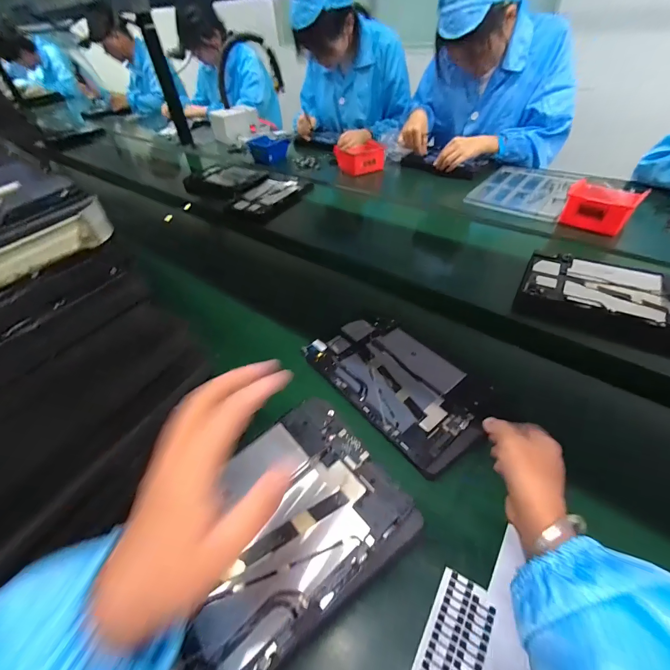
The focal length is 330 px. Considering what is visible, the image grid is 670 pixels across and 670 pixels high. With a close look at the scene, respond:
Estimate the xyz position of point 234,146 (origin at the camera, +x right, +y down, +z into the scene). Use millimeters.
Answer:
(-390, -731, 1262)

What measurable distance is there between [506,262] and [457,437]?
3.344 ft

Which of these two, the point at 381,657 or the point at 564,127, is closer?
the point at 381,657

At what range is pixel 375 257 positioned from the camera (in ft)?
4.695

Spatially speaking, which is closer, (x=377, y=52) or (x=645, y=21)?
(x=377, y=52)

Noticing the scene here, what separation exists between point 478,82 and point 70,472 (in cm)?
127.6

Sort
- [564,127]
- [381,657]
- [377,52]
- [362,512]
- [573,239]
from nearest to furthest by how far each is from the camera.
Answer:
[362,512] → [381,657] → [573,239] → [564,127] → [377,52]

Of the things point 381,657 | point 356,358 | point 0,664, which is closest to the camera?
point 0,664

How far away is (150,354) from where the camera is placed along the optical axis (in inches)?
10.67

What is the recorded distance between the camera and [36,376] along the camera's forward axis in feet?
0.668

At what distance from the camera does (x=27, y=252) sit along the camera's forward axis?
6.88 inches

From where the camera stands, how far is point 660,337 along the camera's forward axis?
0.481m

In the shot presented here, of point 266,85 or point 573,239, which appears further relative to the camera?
point 266,85

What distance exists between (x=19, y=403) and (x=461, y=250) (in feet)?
4.318

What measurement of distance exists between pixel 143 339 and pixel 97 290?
57 millimetres

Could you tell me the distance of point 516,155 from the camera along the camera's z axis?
94.3 cm

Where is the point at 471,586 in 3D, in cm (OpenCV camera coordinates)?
(12.5, 23.0, 29.9)

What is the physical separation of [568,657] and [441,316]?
0.514 meters

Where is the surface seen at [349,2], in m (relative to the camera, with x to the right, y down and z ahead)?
(0.043, -0.993, 0.974)

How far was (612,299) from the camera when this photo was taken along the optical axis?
1.716 feet

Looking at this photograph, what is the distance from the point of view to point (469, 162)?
0.980m

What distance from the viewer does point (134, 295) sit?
0.759 feet

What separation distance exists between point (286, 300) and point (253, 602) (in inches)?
25.33
